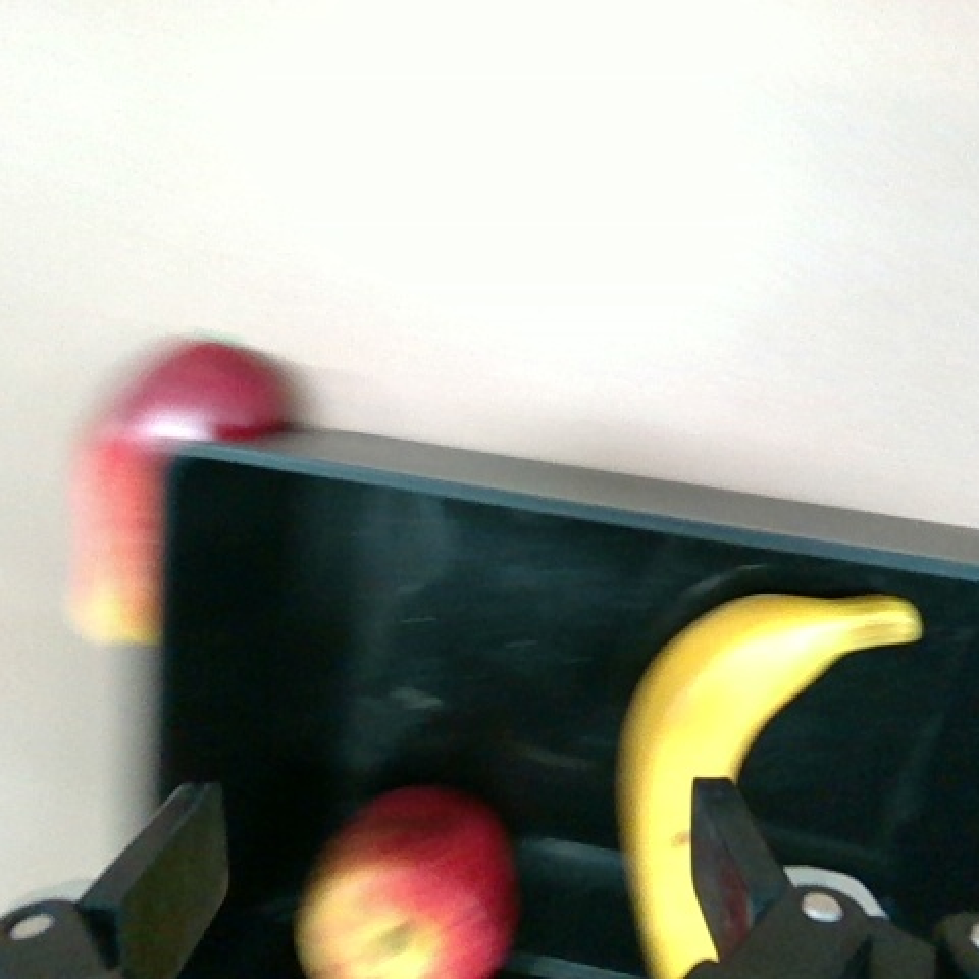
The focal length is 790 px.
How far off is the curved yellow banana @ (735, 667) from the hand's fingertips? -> Approx. 145 millimeters.
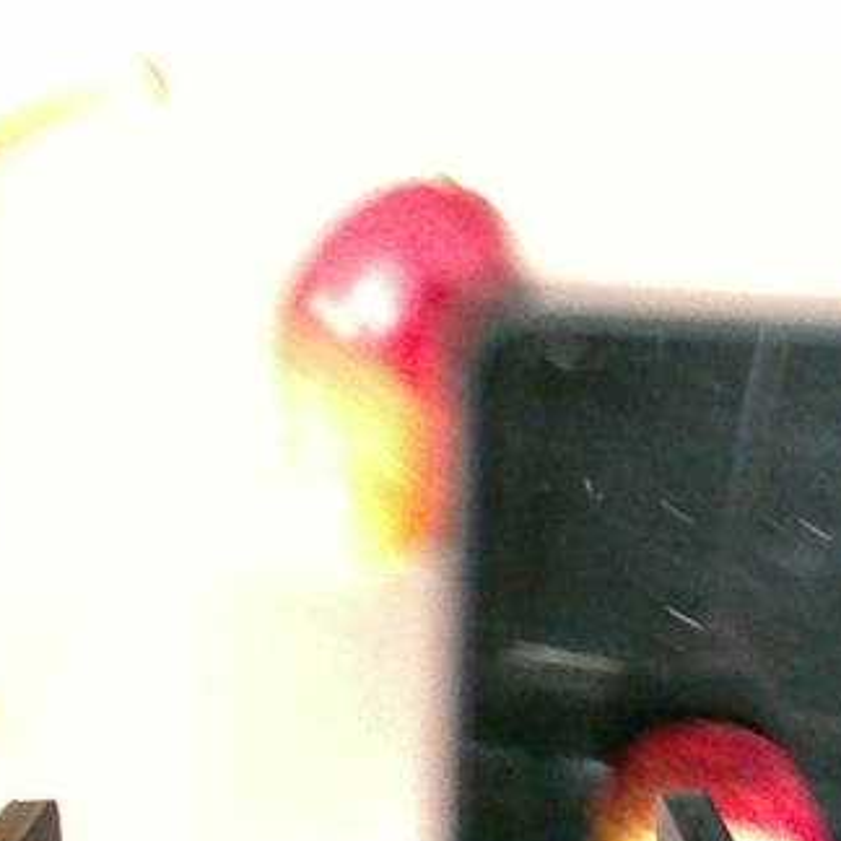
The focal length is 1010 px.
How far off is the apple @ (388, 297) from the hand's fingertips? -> Approx. 130 millimeters.
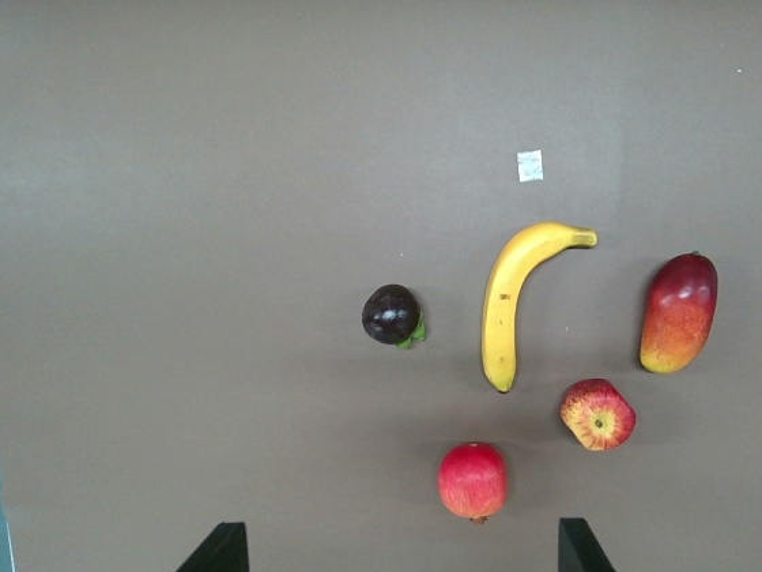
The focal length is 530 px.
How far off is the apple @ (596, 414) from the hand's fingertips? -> Approx. 394 millimeters.
